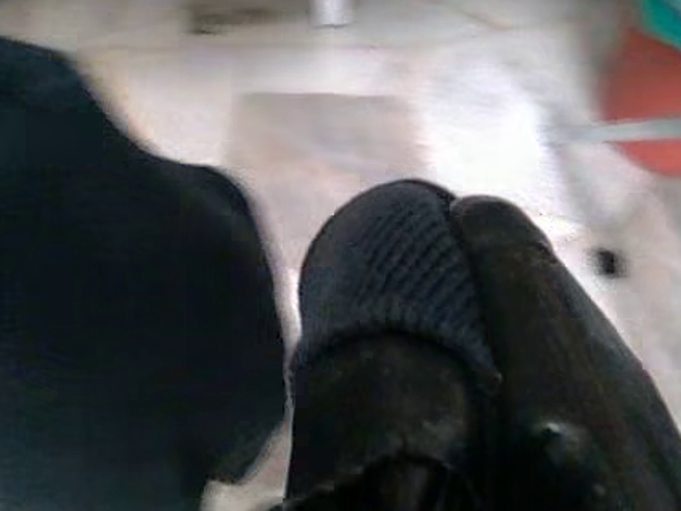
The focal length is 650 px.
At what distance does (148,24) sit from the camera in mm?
871

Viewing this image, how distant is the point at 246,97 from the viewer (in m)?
0.832

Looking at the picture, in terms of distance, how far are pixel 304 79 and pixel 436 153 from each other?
7.82 inches

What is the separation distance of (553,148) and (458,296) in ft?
2.629

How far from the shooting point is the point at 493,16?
2.860ft

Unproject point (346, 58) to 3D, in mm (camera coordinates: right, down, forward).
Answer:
(7, -260, 851)

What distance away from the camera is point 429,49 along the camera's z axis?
0.856 m

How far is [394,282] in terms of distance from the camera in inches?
2.48

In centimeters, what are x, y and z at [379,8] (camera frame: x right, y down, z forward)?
(5.4, -33.8, 87.8)

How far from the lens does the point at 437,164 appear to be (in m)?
0.801

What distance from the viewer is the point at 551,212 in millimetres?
781

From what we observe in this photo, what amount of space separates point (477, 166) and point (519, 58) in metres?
0.172

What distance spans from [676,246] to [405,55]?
1.351 feet

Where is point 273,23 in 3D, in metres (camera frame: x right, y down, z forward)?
(-0.091, -0.315, 0.869)

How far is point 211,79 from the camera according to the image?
2.760ft

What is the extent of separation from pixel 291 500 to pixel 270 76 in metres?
0.826

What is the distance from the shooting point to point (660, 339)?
724 millimetres

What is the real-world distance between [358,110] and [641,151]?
34.3 centimetres
